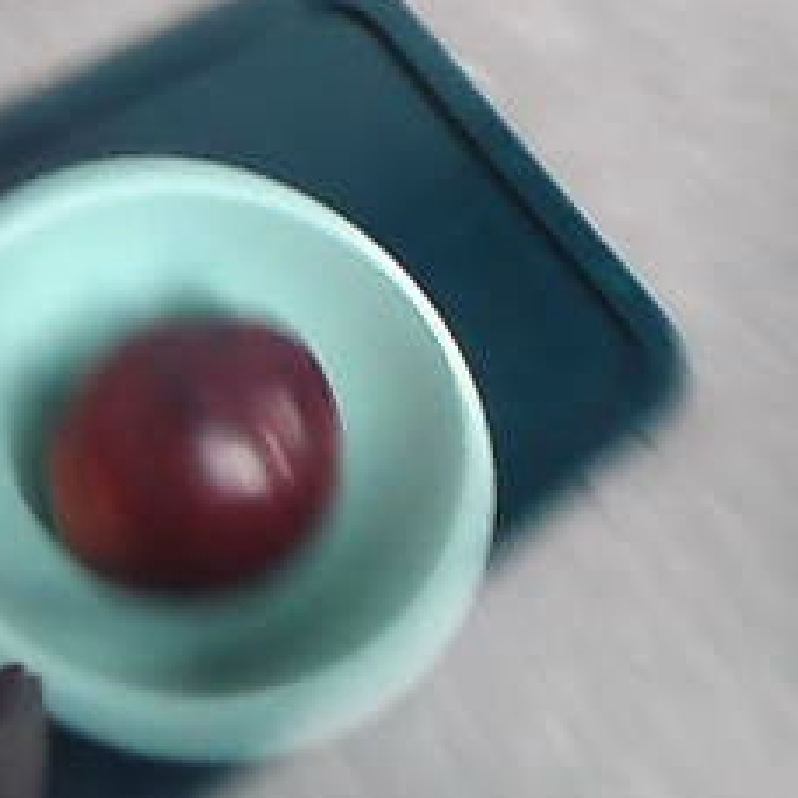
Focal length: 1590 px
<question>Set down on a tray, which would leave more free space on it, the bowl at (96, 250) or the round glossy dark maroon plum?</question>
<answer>the round glossy dark maroon plum</answer>
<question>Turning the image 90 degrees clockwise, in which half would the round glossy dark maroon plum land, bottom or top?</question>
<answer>top</answer>
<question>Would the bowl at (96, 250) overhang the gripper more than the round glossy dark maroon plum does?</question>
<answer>yes</answer>
